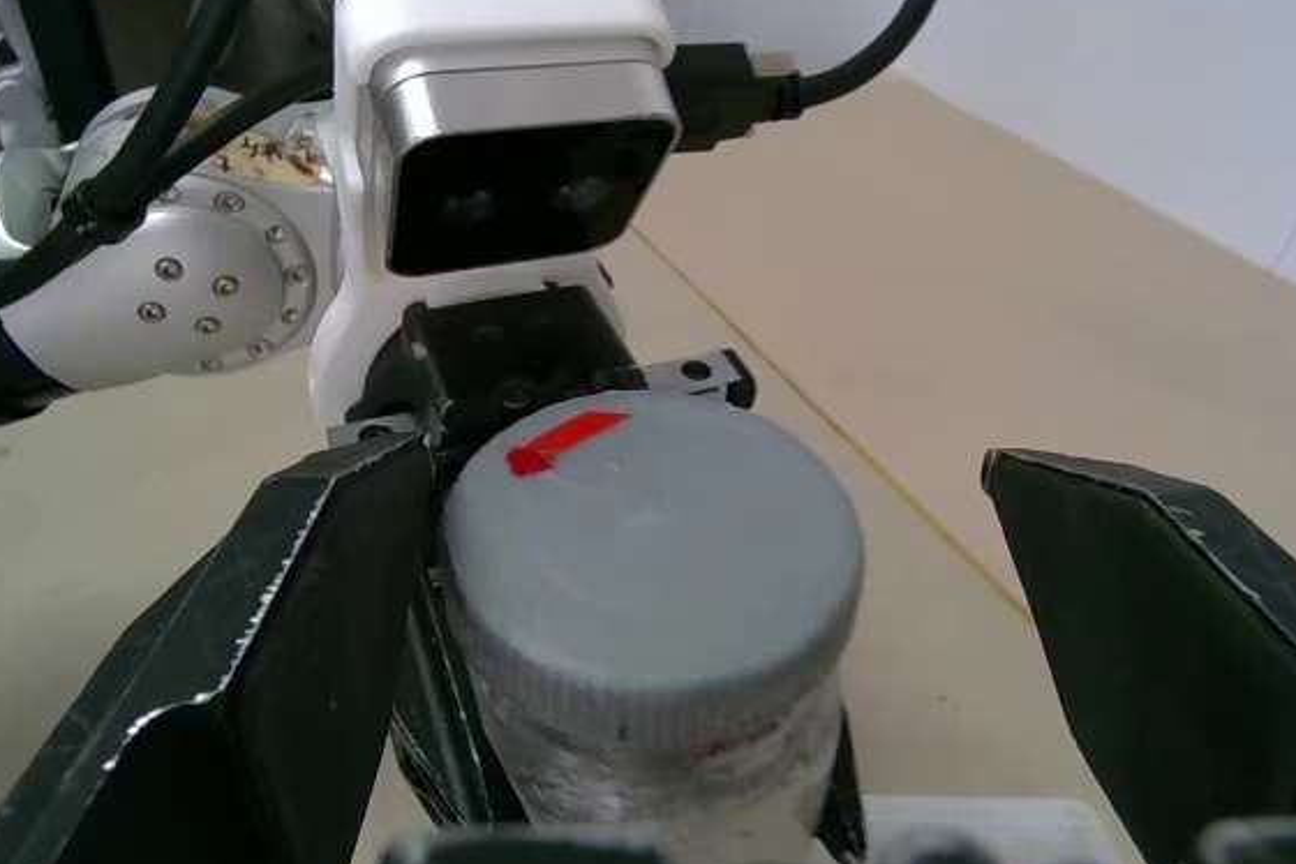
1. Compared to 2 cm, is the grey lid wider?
yes
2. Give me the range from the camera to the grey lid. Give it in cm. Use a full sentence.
The camera depth at the grey lid is 9.9 cm.
